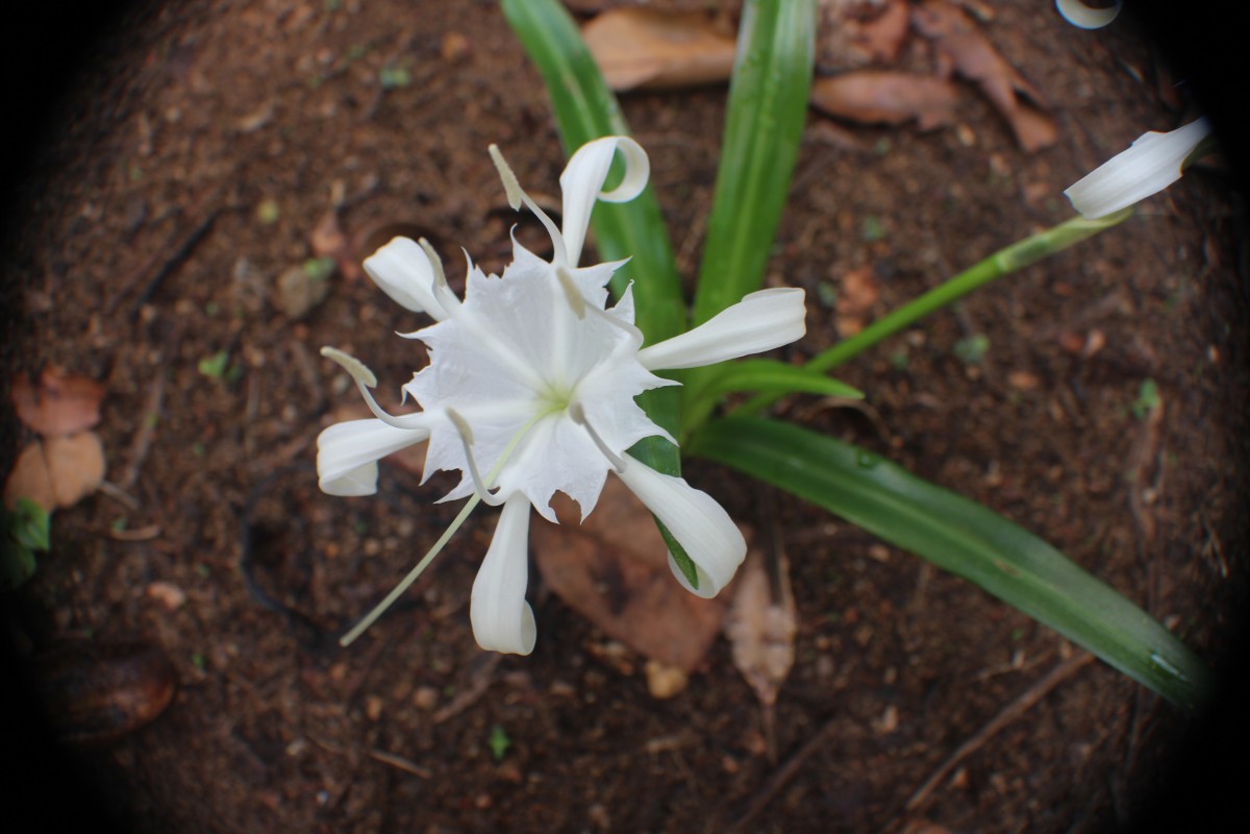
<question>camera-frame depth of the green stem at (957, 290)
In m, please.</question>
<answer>0.215 m</answer>
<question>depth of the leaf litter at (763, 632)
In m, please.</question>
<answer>0.285 m</answer>
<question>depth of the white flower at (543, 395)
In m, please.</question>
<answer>0.191 m</answer>
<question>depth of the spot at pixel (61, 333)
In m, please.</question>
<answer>0.311 m</answer>
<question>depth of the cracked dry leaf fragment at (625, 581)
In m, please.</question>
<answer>0.277 m</answer>
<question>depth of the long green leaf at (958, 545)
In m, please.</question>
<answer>0.221 m</answer>
